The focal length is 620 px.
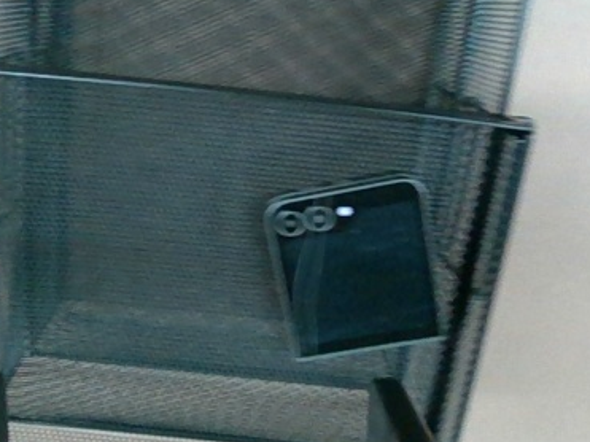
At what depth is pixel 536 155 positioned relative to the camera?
42.9 cm

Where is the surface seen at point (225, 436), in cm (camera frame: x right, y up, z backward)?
(-3.9, -11.6, -34.1)

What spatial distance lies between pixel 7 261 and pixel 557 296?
1.226 feet

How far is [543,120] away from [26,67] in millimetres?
329

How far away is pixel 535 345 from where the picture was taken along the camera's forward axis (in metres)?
0.480

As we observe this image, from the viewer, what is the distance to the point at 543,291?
1.524 ft

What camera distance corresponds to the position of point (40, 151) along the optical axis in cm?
36.6

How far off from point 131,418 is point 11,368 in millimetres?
77

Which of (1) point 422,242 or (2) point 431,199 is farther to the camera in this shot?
(2) point 431,199

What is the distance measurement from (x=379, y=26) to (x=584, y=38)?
133 millimetres

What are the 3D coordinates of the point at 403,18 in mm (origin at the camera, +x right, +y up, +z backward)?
(68, 129, -388)

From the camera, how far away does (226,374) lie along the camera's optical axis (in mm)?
403

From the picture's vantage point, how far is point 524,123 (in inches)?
10.58

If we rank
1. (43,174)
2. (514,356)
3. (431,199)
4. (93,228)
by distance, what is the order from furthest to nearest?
(514,356) → (93,228) → (43,174) → (431,199)

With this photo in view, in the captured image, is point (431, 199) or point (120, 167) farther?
point (120, 167)

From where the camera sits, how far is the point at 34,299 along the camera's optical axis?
0.398m

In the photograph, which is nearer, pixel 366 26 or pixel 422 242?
pixel 422 242

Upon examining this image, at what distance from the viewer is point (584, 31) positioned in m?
0.403

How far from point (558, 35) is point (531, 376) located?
0.818 ft

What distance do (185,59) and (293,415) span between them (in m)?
0.229

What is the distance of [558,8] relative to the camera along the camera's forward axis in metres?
0.397

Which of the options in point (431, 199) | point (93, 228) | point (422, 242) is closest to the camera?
point (422, 242)

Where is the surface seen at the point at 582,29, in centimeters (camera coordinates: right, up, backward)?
(18.4, 12.3, -40.2)
